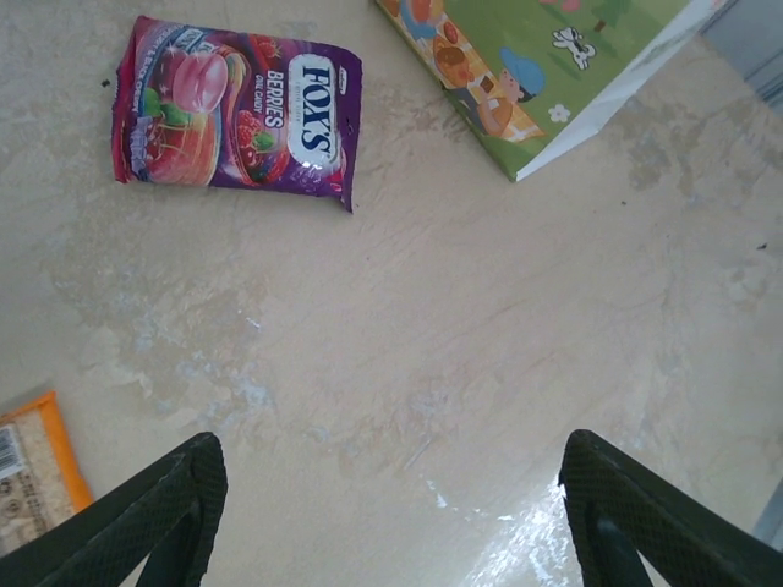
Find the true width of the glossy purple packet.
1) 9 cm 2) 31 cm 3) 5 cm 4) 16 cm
4
